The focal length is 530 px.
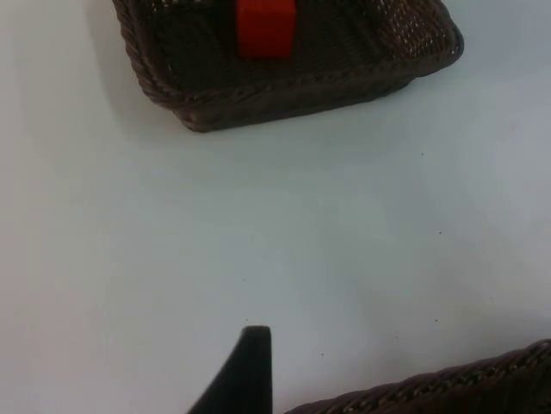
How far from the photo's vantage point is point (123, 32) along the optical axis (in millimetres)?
433

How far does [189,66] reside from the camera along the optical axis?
497 mm

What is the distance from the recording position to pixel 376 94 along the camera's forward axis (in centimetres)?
51.3

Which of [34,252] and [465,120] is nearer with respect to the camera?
[34,252]

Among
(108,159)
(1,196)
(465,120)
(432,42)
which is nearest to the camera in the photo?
(1,196)

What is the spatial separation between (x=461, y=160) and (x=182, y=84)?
0.272 m

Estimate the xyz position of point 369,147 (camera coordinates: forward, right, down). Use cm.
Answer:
(49.9, 8.5, -6.5)

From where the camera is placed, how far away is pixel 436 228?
1.523 ft

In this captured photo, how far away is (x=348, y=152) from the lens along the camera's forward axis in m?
0.492

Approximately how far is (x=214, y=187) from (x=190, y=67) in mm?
125

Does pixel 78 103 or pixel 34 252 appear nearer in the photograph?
pixel 34 252

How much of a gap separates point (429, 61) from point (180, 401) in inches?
13.60

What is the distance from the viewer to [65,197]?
0.432m

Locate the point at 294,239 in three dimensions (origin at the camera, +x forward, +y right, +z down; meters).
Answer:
(0.441, 0.013, 0.019)

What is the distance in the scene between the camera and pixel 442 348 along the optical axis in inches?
16.19

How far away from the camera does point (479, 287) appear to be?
0.441 m

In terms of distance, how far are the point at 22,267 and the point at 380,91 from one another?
0.348 metres

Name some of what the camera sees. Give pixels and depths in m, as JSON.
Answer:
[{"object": "red cube", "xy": [265, 28], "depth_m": 0.478}]
